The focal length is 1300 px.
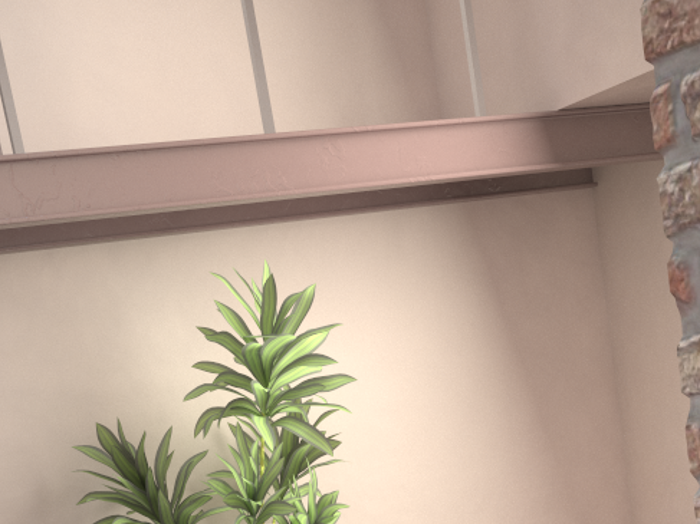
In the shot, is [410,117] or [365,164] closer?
[365,164]

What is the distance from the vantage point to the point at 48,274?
16.9 feet

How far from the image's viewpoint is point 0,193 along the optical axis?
4.41 metres

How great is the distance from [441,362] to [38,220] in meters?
2.07

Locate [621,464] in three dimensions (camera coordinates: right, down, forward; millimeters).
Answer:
(1297, 924, 6221)

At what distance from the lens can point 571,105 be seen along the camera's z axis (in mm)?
5331

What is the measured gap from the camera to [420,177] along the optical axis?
16.6ft

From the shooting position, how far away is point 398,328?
5783 millimetres

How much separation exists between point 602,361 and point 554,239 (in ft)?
1.98

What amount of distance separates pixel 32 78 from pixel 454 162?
5.27ft

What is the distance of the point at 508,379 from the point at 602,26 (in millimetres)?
1595

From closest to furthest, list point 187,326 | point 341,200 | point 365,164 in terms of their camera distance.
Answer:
point 365,164 < point 187,326 < point 341,200

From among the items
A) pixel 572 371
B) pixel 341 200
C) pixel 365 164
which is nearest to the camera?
pixel 365 164

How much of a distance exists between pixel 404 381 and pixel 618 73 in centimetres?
153

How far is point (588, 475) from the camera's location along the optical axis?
613cm

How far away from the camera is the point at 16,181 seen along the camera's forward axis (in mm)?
4437

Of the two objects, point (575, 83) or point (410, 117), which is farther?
point (410, 117)

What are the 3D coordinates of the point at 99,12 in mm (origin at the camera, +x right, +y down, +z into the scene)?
(-942, -893, 5505)

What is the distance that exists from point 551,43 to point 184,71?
1.43 m

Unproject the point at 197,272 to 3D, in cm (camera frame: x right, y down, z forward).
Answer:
(-60, 5, 542)

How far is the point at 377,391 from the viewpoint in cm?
570

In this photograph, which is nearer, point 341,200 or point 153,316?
point 153,316

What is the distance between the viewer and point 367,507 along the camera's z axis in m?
5.60
